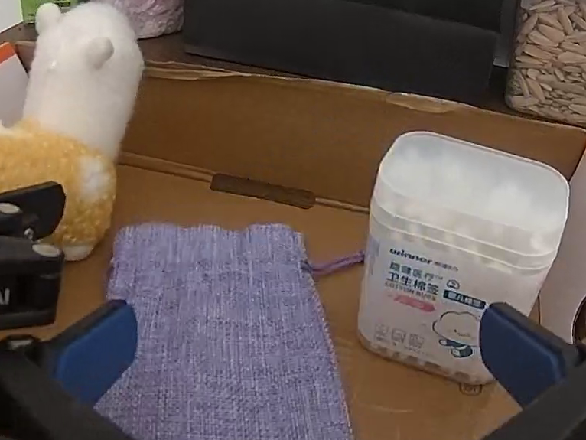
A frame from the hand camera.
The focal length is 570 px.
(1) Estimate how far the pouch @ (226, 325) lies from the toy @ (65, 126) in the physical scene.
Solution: 4.3 inches
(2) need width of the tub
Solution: 2.4 inches
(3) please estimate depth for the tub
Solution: 7.0 inches
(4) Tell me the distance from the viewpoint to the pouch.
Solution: 8.7 inches
